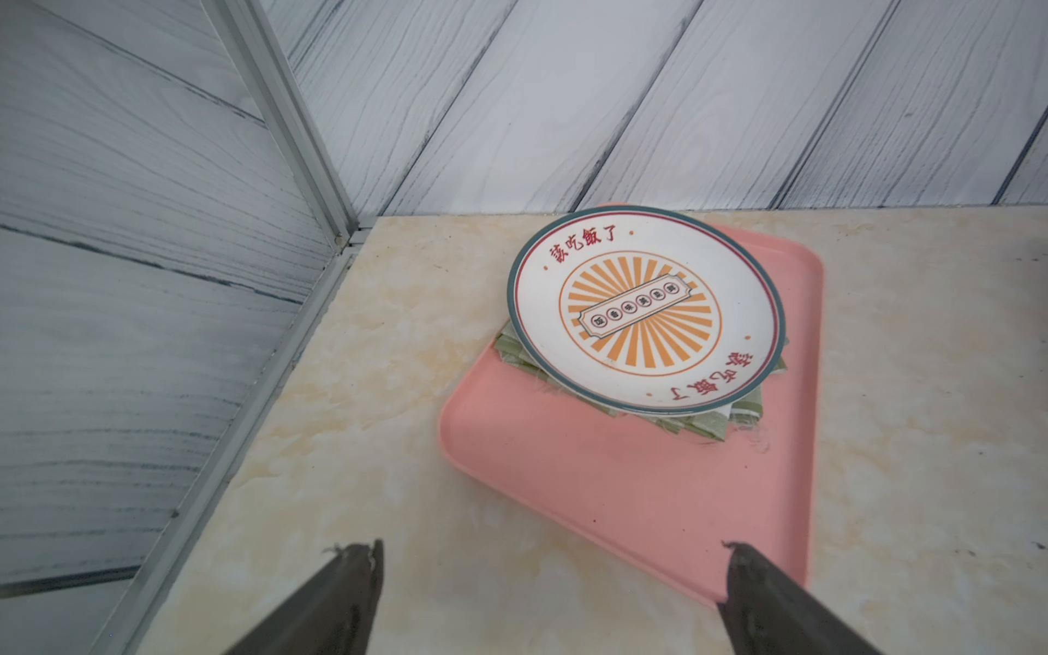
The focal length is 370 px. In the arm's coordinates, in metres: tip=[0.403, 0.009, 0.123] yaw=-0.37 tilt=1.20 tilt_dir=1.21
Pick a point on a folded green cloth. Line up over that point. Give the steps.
Folded green cloth: at (698, 421)
Where the gripper would land: (543, 621)
Gap right in the picture ≈ 0.097 m
Gap up in the picture ≈ 0.092 m
Picture right, in the arm's axes = (cos(yaw), sin(yaw)) = (cos(-0.37), sin(-0.37)) = (0.932, -0.362)
Picture up, in the arm's axes = (-sin(yaw), cos(yaw)) = (0.362, 0.932)
Move = gap right · picture right + gap up · picture up = 0.097 · (0.932, -0.362) + 0.092 · (0.362, 0.932) = (0.124, 0.051) m
Goal = tip + move = (0.403, 0.009) + (0.124, 0.051) = (0.527, 0.060) m
Length of the move = √(0.124² + 0.051²) = 0.134 m
Lined up already (within 0.02 m)? 0.134 ≥ 0.02, so no
